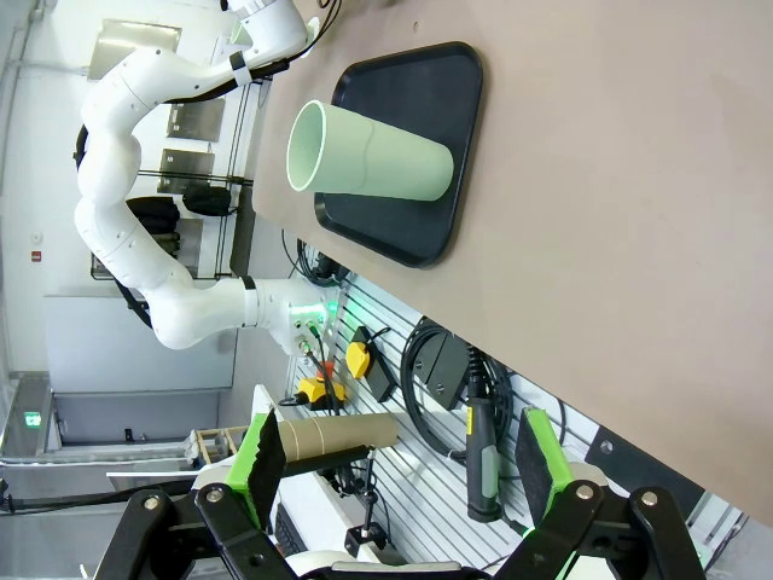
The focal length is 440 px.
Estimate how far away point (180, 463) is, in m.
3.487
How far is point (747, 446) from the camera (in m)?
0.210
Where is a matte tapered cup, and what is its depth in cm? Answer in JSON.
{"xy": [342, 151], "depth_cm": 36.6}
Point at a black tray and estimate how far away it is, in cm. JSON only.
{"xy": [423, 91], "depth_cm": 49.5}
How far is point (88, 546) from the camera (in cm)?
220.1
